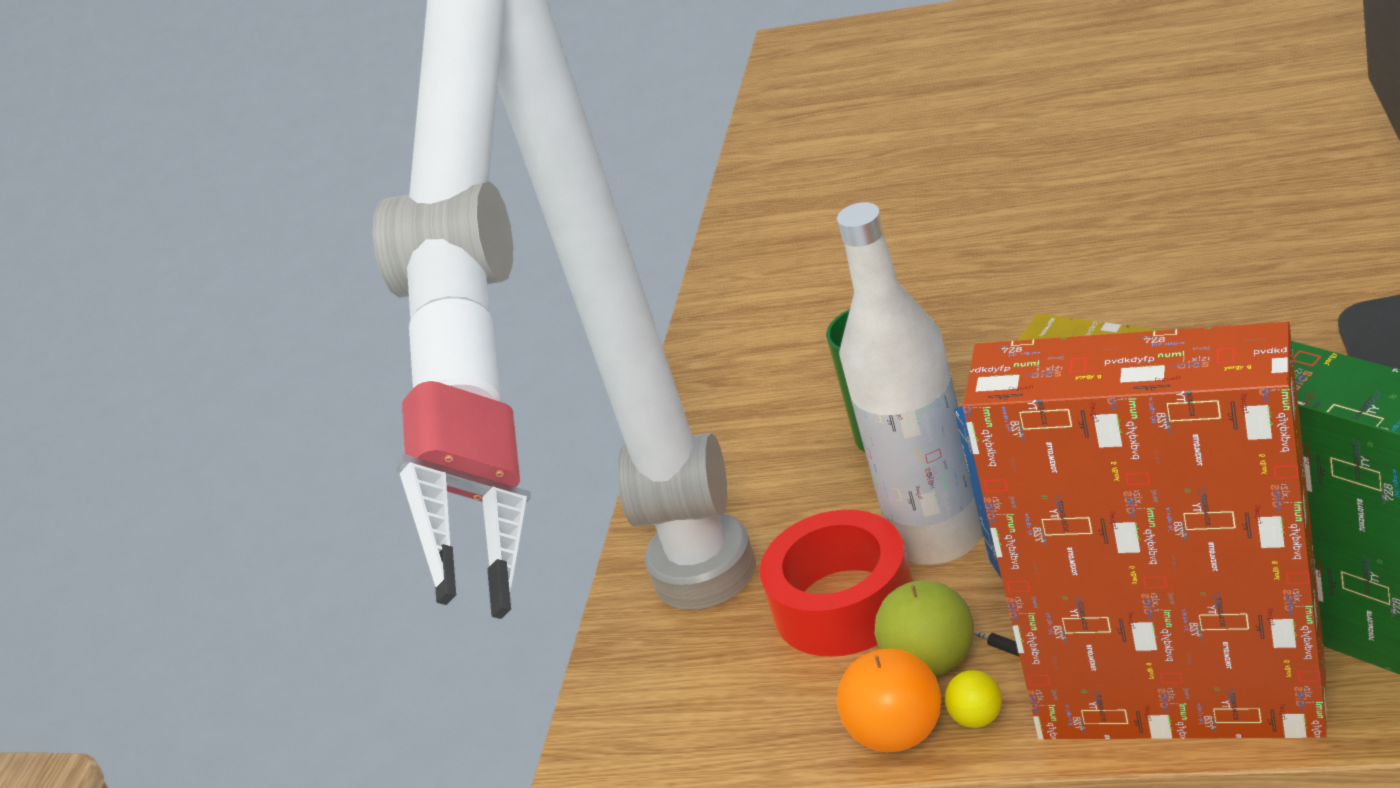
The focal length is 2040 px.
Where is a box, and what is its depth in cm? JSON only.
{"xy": [1153, 531], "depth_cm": 126.8}
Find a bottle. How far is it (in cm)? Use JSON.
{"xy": [904, 402], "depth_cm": 148.4}
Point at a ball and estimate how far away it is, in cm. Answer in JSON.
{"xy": [973, 699], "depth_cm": 140.9}
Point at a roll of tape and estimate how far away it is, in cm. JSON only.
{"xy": [821, 558], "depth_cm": 158.7}
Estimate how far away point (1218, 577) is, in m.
1.28
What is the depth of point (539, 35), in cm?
132.9
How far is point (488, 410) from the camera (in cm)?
120.5
